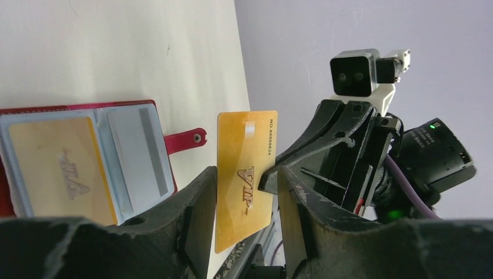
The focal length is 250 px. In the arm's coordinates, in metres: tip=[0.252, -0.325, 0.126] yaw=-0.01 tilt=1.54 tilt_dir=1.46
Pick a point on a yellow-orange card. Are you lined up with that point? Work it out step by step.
Yellow-orange card: pixel (247, 128)
Where the gripper would land if lowered vertically: (234, 173)
Offset right in the picture ~ -0.009 m (measured in the arm's xy plane; from this camera angle, the point appears right of the landing spot)
Offset up in the picture ~ 0.025 m
Picture right, in the arm's axes = (cos(yaw), sin(yaw)) = (cos(-0.01), sin(-0.01)) = (1.000, -0.010)
Picture up, in the arm's axes = (-sin(yaw), cos(yaw)) = (0.010, 1.000)
Move = offset right * picture right + offset up * picture up = -0.009 * (1.000, -0.010) + 0.025 * (0.010, 1.000) = (-0.009, 0.025) m
Goal = tip + move = (0.252, -0.325) + (-0.009, 0.025) = (0.243, -0.300) m
Distance to move = sqrt((-0.009)**2 + 0.025**2) = 0.027 m
Lined up (within 0.02 m)? 0.027 >= 0.02, so no
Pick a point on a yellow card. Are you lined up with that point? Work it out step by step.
Yellow card: pixel (55, 143)
Where the gripper would land if lowered vertically: (234, 173)
Offset right in the picture ~ -0.042 m
Offset up in the picture ~ 0.016 m
Picture right, in the arm's axes = (cos(yaw), sin(yaw)) = (cos(-0.01), sin(-0.01)) = (1.000, -0.010)
Picture up, in the arm's axes = (-sin(yaw), cos(yaw)) = (0.010, 1.000)
Move = offset right * picture right + offset up * picture up = -0.042 * (1.000, -0.010) + 0.016 * (0.010, 1.000) = (-0.042, 0.016) m
Goal = tip + move = (0.252, -0.325) + (-0.042, 0.016) = (0.210, -0.309) m
Distance to move = sqrt((-0.042)**2 + 0.016**2) = 0.045 m
Lined up (within 0.02 m)? 0.045 >= 0.02, so no
